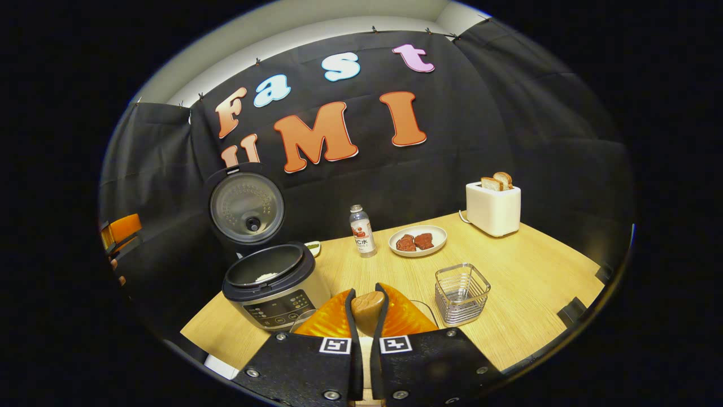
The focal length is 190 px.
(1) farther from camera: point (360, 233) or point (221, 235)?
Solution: Point (360, 233) is deeper.
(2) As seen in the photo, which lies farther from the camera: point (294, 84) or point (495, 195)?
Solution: Point (294, 84) lies farther out.
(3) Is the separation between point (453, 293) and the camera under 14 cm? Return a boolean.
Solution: False
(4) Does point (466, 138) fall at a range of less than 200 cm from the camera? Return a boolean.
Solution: True
